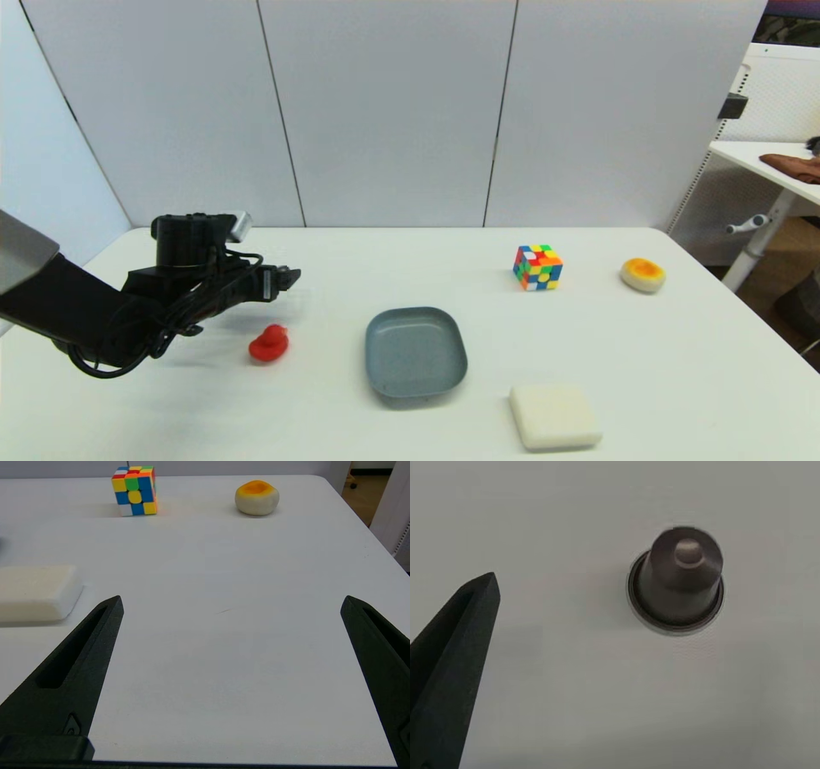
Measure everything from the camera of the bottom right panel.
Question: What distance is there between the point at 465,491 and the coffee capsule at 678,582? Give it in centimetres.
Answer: ~10.2 centimetres

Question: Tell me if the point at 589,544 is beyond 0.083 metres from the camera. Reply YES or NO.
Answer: YES

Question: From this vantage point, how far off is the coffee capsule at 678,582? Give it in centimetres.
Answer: Approximately 14.3 centimetres.

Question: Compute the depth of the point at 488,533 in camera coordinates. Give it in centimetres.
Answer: Approximately 17.8 centimetres.

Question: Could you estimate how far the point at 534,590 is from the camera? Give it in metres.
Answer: It's about 0.170 metres away.

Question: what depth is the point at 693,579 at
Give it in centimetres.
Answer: Roughly 14.2 centimetres.

